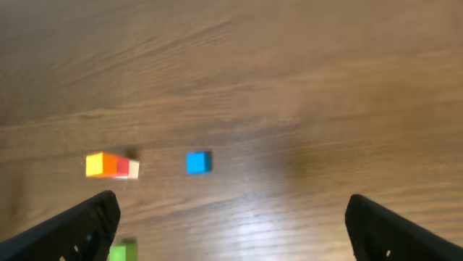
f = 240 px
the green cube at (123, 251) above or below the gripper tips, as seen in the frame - Below
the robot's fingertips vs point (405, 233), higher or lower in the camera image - Higher
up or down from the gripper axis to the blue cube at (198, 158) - Down
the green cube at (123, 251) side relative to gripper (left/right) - Left
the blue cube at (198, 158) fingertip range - 23 cm
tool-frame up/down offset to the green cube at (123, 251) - Down: 24 cm
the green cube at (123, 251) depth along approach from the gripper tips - 14 cm
